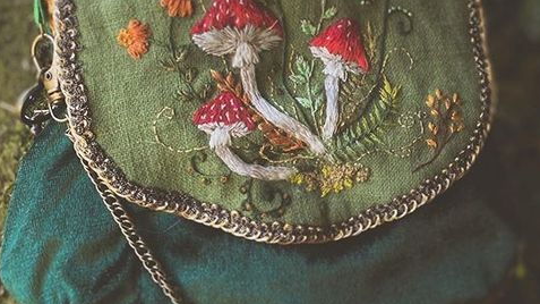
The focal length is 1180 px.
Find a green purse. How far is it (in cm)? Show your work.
Pixel: (249, 148)
Edge pixels: (9, 225), (489, 75)
Size in pixels = sqrt((489 - 9)**2 + (225 - 75)**2) = 503 px
Actual size ~ 21.5 cm
Distance from the camera = focal length * actual size / size in pixels = 1180 * 21.5 / 503 = 50.4 cm
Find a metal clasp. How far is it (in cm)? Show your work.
Pixel: (43, 87)
Edge pixels: (36, 133), (45, 34)
Size in pixels = sqrt((45 - 36)**2 + (133 - 34)**2) = 99 px
Actual size ~ 4.2 cm
Distance from the camera = focal length * actual size / size in pixels = 1180 * 4.2 / 99 = 50.1 cm
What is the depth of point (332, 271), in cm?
51.2
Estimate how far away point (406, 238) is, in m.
0.526
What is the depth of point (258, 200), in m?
0.494
